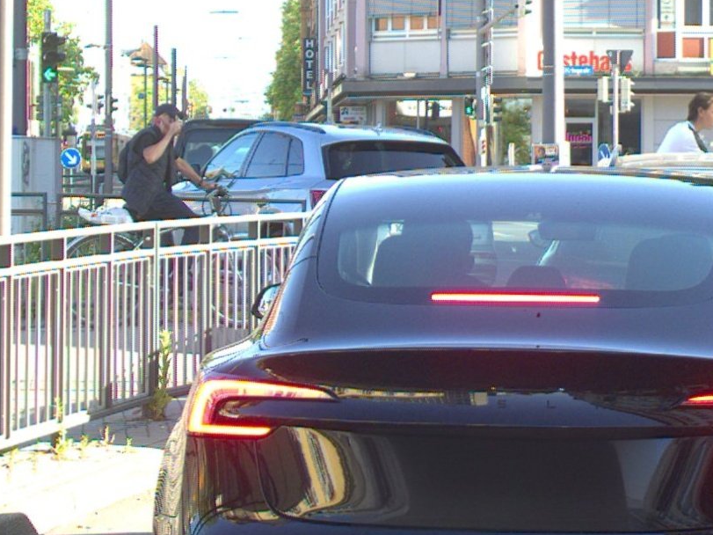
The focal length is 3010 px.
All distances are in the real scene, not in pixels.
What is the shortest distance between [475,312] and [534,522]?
0.62 metres

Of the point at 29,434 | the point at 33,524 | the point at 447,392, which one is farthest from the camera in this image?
the point at 29,434

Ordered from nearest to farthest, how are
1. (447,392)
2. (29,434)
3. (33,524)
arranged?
1. (447,392)
2. (33,524)
3. (29,434)

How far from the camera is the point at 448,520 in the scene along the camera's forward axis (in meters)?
6.88

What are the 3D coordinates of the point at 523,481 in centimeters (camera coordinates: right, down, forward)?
(38, 48, 685)

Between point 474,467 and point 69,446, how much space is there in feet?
22.6

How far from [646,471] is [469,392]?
1.44 ft

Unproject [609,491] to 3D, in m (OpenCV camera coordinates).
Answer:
(0.57, 0.50, 6.82)

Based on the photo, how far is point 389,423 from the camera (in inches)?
270

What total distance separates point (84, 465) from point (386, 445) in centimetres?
614

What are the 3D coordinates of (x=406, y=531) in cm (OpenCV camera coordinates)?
(11, 59, 688)

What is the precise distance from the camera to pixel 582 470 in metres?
6.87

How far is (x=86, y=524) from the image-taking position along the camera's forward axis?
38.1 ft

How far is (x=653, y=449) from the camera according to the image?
6.78 metres

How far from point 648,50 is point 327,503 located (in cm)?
6988

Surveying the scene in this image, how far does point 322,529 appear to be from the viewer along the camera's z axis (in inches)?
273

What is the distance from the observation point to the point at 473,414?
6.84 meters

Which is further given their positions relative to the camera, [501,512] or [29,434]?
[29,434]

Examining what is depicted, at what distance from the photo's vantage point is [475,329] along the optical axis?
692 centimetres

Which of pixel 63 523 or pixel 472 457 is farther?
pixel 63 523

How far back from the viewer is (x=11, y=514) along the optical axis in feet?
37.0

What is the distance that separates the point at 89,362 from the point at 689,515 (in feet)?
22.0
